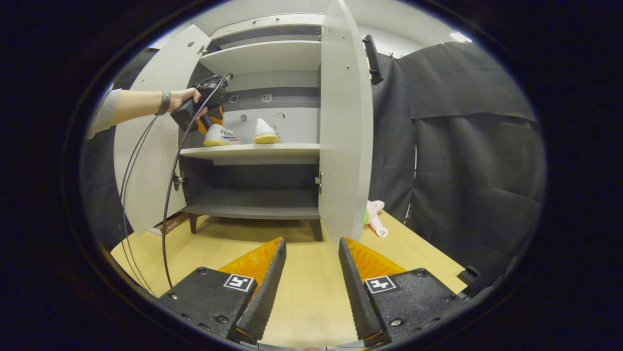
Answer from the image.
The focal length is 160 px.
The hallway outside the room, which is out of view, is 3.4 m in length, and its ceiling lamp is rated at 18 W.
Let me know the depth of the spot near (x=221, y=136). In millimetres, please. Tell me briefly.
Roughly 388 mm from the viewpoint.
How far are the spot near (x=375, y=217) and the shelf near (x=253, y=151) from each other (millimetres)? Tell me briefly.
Somewhere around 552 mm.
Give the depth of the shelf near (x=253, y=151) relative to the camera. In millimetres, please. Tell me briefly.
Looks like 426 mm.
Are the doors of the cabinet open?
Yes, they are open.
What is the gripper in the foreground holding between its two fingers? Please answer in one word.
Nothing
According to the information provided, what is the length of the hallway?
3.4 m
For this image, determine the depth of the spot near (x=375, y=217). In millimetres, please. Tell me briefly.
About 613 mm.
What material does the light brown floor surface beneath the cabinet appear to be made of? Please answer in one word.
Wood
